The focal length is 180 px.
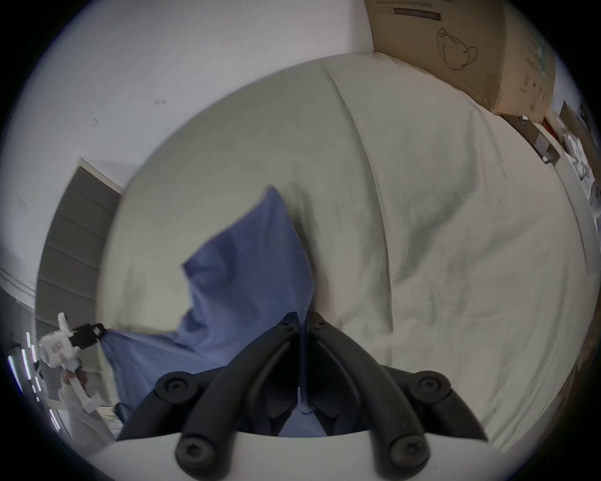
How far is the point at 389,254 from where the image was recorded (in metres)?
0.157

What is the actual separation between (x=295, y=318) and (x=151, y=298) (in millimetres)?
348

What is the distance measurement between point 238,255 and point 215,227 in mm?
82

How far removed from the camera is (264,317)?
6.70 inches

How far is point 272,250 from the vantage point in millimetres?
188

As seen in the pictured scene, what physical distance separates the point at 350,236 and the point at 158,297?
343mm

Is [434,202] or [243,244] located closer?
[434,202]

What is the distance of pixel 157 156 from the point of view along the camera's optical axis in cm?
63.8

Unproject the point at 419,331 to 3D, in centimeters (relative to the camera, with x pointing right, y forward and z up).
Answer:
(10.7, 12.3, -8.1)

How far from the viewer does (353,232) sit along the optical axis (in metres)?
0.177

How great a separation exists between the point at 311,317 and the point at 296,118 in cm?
34.6

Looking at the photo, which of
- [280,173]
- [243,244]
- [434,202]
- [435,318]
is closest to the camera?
[435,318]

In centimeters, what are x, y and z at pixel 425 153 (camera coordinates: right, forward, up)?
(16.6, 17.9, 11.6)

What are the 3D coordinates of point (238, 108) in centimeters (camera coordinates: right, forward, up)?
(-19.9, 44.3, 42.0)

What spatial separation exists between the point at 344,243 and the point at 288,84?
544 mm

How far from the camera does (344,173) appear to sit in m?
0.207

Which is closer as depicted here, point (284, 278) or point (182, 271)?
point (284, 278)

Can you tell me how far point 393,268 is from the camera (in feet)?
0.495

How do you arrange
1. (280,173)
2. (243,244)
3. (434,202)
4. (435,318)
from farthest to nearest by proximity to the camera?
(280,173) > (243,244) > (434,202) > (435,318)

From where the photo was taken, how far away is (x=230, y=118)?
1.384ft

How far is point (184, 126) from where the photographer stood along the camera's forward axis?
57.8 cm

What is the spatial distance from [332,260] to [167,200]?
1.414 ft

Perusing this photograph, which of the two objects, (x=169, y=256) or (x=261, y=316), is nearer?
(x=261, y=316)
